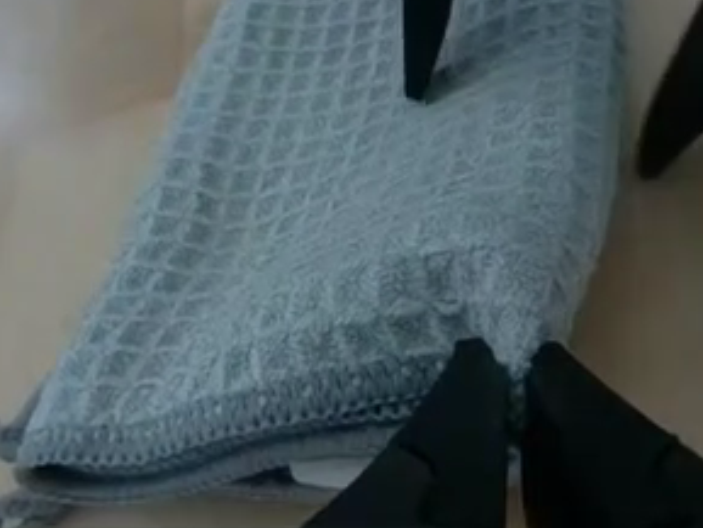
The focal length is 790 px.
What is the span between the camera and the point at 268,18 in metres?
0.20

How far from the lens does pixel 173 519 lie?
0.15 meters

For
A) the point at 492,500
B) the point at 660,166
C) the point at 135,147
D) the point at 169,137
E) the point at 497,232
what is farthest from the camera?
the point at 135,147

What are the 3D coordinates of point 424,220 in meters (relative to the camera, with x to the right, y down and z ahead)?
(0.013, -0.007, 0.134)

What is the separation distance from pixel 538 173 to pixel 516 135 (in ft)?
0.04

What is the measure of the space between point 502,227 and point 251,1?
110 millimetres

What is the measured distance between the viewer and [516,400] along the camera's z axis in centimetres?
8.9

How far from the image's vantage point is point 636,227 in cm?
15.5

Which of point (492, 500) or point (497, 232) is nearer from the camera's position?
point (492, 500)

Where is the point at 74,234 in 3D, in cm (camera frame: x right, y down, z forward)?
(-6.8, -0.7, 20.5)

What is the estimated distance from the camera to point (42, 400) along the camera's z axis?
148 mm

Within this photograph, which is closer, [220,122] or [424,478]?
[424,478]

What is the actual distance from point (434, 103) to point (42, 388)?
0.09 metres

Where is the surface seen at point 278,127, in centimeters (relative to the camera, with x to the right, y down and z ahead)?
(-1.6, -3.1, 18.0)

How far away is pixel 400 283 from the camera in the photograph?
0.405 feet

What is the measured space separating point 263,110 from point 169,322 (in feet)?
0.19

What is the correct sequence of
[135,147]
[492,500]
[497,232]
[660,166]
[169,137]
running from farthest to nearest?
1. [135,147]
2. [169,137]
3. [660,166]
4. [497,232]
5. [492,500]

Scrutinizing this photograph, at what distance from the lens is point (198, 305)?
15.4 centimetres

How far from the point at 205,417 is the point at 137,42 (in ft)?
0.53

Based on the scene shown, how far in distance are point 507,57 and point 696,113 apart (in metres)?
0.04

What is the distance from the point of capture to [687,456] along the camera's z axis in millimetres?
69

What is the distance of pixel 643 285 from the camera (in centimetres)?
14.6

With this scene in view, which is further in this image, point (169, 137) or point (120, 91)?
point (120, 91)
